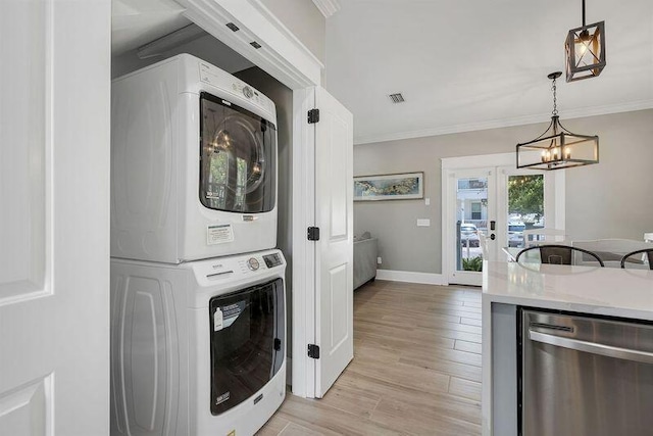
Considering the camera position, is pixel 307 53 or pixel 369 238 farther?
pixel 369 238

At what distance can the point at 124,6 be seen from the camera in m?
1.39

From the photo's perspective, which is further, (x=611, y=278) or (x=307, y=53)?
(x=307, y=53)

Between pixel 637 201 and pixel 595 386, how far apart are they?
443 centimetres

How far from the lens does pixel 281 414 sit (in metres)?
1.73

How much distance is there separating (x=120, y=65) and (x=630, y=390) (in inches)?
124

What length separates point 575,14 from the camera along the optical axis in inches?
89.3

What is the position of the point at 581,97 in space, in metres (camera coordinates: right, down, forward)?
(3.26, -1.54, 3.80)

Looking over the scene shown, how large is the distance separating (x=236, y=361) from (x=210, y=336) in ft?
0.84

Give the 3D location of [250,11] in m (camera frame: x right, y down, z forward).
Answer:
(-0.34, -0.92, 1.33)

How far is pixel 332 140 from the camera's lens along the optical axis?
6.69ft

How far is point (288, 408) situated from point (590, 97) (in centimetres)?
492

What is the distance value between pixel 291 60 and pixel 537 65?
9.17 feet

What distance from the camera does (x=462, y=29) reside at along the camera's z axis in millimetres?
2457

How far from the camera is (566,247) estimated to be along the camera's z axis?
2.28 m

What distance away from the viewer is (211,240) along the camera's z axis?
133cm

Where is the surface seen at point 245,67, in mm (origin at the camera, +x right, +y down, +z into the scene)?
(-577, -1068, 2115)

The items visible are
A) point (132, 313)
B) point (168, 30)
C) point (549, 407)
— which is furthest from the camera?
point (168, 30)

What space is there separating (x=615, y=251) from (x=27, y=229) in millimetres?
3730

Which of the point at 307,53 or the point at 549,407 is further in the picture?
the point at 307,53

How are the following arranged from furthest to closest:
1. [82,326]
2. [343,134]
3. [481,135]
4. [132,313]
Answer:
1. [481,135]
2. [343,134]
3. [132,313]
4. [82,326]

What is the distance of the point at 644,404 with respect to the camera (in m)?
1.00

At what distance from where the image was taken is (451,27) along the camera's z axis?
243cm
